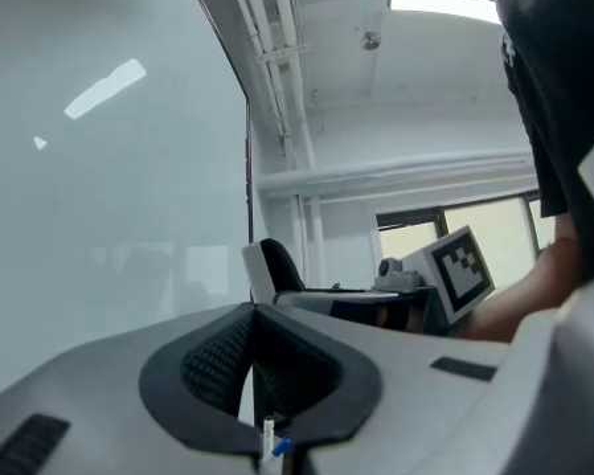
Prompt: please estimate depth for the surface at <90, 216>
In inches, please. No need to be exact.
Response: 3 inches

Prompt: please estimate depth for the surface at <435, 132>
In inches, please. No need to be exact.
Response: 83 inches

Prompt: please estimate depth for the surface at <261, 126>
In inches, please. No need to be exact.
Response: 84 inches

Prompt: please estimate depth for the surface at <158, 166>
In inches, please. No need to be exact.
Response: 6 inches

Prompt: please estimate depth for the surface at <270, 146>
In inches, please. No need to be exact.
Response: 87 inches

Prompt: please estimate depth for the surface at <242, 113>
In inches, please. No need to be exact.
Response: 17 inches

